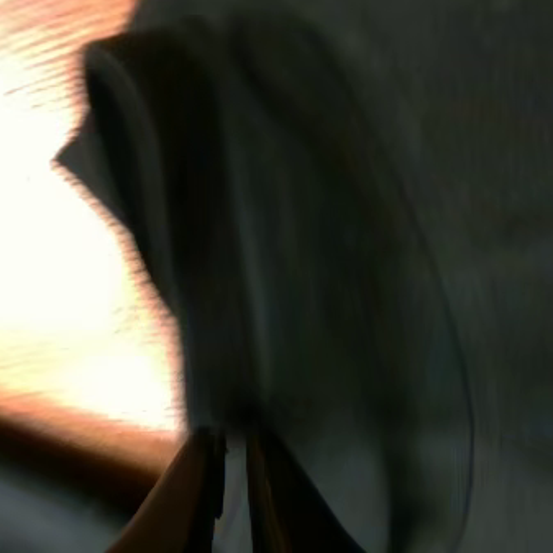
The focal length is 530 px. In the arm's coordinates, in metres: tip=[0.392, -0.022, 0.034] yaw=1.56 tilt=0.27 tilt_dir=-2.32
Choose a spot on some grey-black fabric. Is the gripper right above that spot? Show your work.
Grey-black fabric: pixel (457, 268)
Where the gripper would land: (271, 346)
Offset right in the picture: about 0.044 m
Offset up in the picture: about 0.023 m
Picture right, in the arm's axes = (cos(yaw), sin(yaw)) = (cos(1.56), sin(1.56)) = (0.011, 1.000)
Picture up, in the arm's axes = (-sin(yaw), cos(yaw)) = (-1.000, 0.011)
Move = offset right * picture right + offset up * picture up = 0.044 * (0.011, 1.000) + 0.023 * (-1.000, 0.011) = (-0.023, 0.044) m
New position = tip + move = (0.392, -0.022) + (-0.023, 0.044) = (0.369, 0.022) m
Distance to move = sqrt((-0.023)^2 + 0.044^2) = 0.050 m
Lined up (within 0.02 m)? 0.050 >= 0.02, so no
